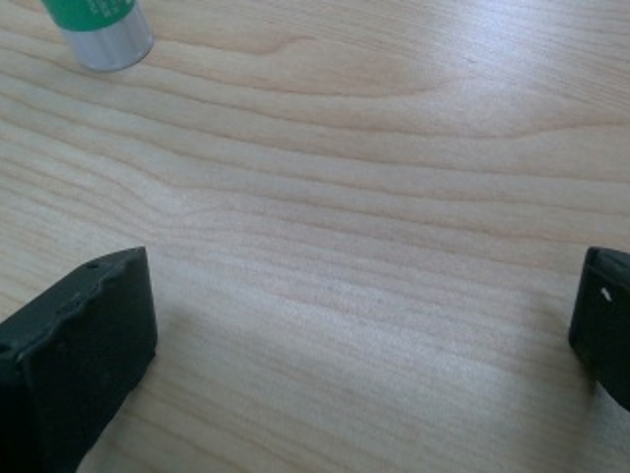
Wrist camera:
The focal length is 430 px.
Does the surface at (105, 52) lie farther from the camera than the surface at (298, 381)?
yep
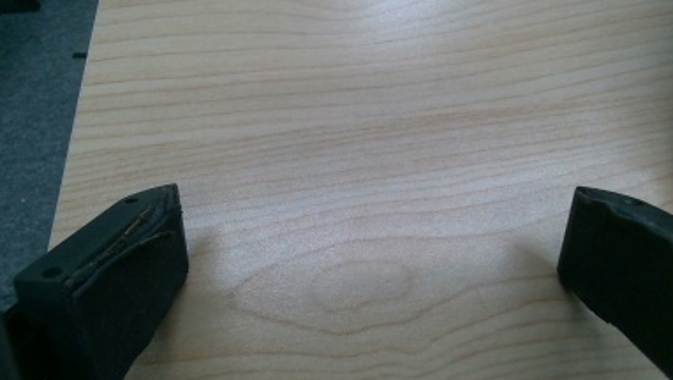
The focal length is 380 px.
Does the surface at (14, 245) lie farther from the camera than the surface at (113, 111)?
yep
